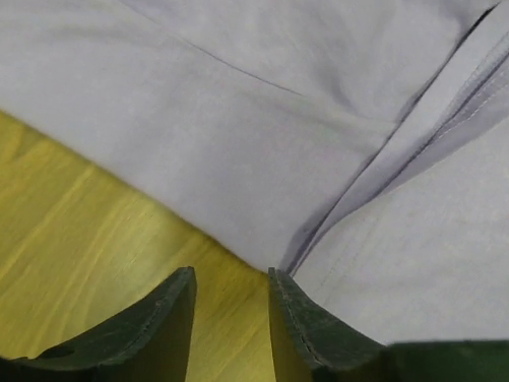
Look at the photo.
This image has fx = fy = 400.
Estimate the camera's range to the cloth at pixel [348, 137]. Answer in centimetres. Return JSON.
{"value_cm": 18.9}
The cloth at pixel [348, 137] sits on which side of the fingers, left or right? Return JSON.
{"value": "right"}
